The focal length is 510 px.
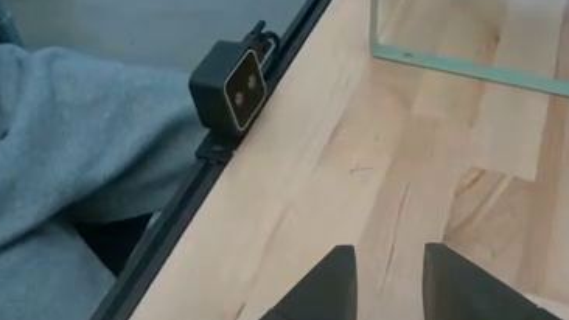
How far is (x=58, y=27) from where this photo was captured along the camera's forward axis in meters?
2.048

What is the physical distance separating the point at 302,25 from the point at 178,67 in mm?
1420

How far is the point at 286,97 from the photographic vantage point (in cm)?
38.6

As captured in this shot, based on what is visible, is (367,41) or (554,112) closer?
(554,112)

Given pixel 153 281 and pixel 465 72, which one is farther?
pixel 465 72

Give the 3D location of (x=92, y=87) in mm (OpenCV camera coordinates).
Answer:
(-242, -92, 681)

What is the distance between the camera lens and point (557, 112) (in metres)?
0.345

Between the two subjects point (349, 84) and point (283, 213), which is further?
point (349, 84)

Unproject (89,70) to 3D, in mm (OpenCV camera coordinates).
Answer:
(-253, -117, 702)

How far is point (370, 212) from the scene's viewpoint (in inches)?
12.27

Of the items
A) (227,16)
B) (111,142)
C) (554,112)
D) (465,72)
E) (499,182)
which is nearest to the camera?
(499,182)

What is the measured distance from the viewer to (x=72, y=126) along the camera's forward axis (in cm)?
64.6

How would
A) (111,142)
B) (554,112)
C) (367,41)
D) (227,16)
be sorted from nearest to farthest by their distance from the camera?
(554,112) → (367,41) → (111,142) → (227,16)

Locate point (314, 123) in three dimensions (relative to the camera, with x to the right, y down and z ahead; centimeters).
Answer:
(2.3, -2.6, 36.5)

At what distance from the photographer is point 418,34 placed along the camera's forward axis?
1.365 feet

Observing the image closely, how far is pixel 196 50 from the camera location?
184.6 cm

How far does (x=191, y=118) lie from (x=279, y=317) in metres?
0.622

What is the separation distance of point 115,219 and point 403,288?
0.505 metres

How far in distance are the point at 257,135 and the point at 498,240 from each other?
6.97 inches

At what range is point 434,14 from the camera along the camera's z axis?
0.431 meters

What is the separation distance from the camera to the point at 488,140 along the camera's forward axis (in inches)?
13.23

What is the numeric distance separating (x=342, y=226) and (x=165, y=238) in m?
0.109
